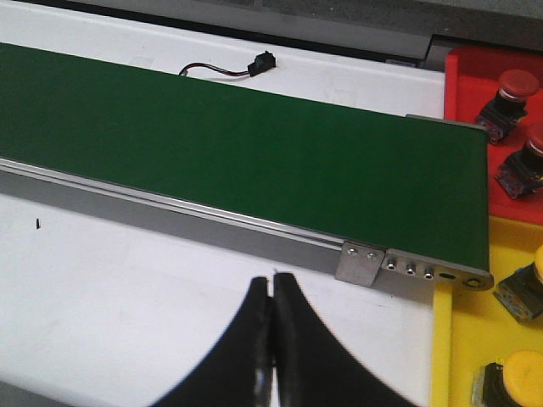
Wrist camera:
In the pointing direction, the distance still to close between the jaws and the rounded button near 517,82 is 339 mm.
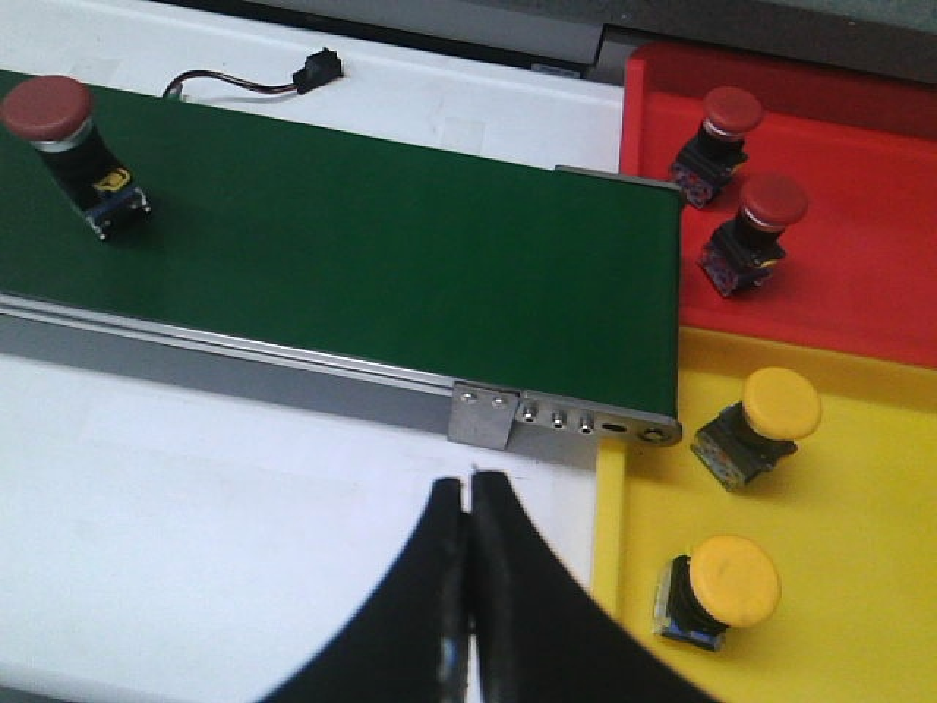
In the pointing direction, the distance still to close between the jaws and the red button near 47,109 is 234 mm.
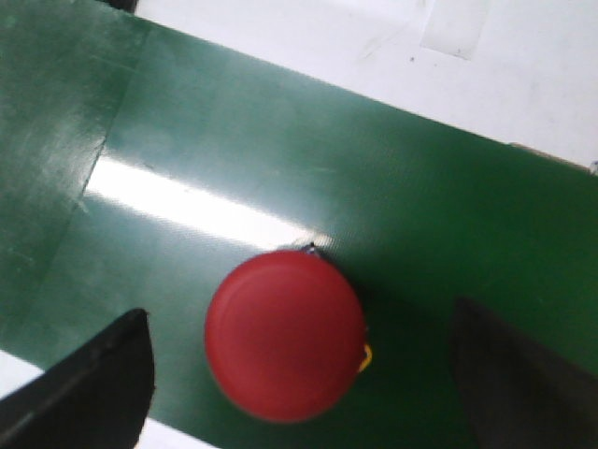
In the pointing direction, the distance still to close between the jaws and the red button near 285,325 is 6 mm.
